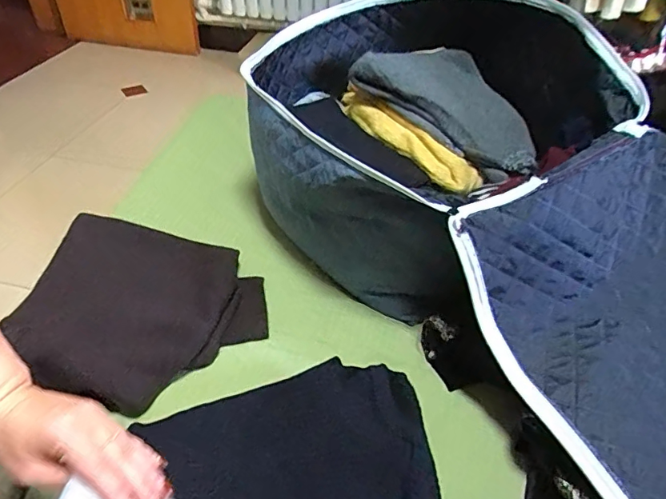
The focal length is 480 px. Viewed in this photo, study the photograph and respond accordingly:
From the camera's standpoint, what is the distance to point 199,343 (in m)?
0.608

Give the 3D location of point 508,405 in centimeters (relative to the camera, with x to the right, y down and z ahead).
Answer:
(19.2, 17.1, 53.1)

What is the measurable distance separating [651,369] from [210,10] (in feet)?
8.288

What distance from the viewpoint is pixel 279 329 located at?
66.1cm

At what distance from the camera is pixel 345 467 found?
17.97 inches

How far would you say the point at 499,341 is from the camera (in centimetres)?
53.2

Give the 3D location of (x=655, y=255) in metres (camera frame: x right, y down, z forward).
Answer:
(0.389, 0.007, 0.590)

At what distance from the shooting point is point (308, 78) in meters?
0.875

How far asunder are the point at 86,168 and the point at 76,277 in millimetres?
1510

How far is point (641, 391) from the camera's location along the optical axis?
0.505 m

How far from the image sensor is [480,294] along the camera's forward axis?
1.742 feet

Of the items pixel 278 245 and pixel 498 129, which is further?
pixel 498 129

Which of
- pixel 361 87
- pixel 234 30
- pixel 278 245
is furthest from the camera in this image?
pixel 234 30

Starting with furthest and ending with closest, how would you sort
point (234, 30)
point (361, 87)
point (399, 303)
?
1. point (234, 30)
2. point (361, 87)
3. point (399, 303)

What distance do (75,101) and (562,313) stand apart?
222.1 centimetres

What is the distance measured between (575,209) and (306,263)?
384 millimetres

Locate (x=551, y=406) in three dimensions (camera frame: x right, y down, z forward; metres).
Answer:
(0.220, 0.159, 0.490)

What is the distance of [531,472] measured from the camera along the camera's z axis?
50.3cm

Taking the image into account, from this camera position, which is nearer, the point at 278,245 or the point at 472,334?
the point at 472,334

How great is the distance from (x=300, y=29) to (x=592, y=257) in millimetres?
558

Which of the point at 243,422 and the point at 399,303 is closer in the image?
the point at 243,422

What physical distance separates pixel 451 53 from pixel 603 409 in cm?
71.9

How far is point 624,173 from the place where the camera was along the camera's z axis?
60.3 centimetres
